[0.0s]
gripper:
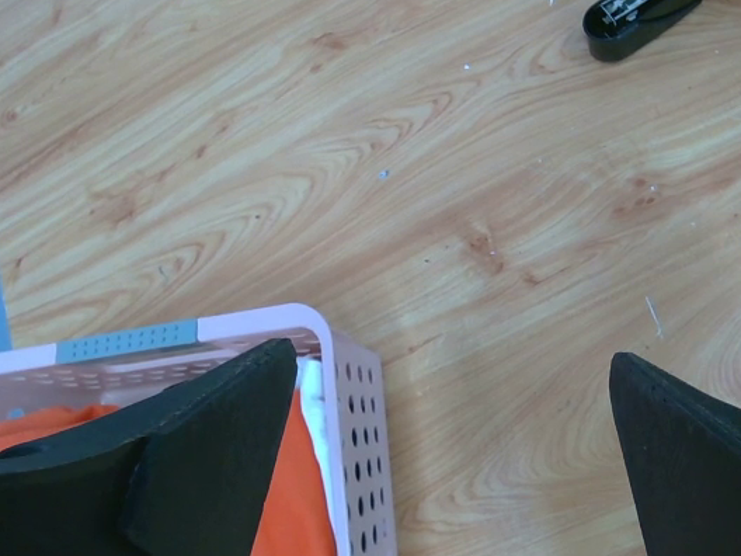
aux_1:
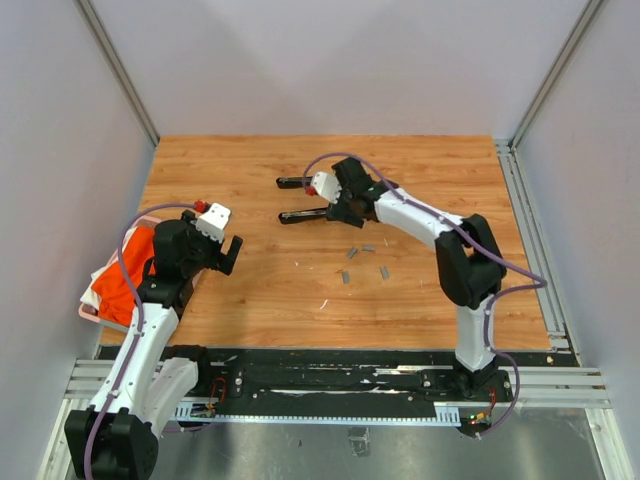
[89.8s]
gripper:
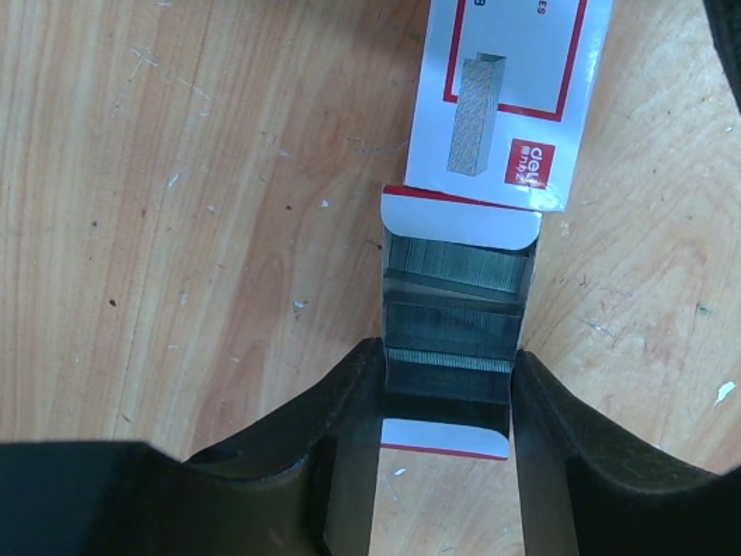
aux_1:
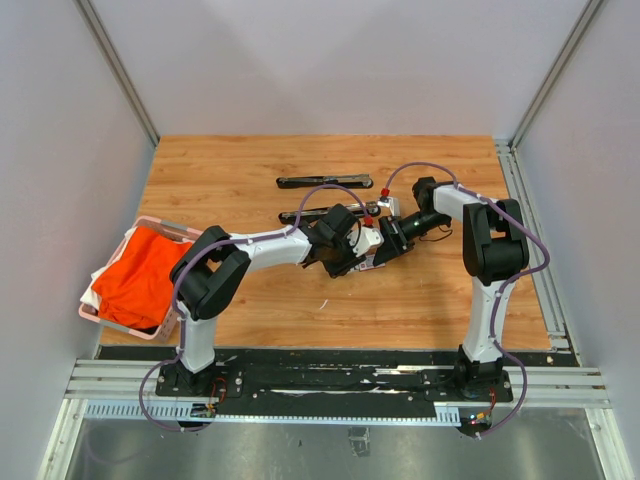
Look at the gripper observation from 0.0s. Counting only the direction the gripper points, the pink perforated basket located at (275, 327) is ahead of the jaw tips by 2.2 inches.
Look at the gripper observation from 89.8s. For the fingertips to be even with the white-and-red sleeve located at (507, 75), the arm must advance 1.2 inches.
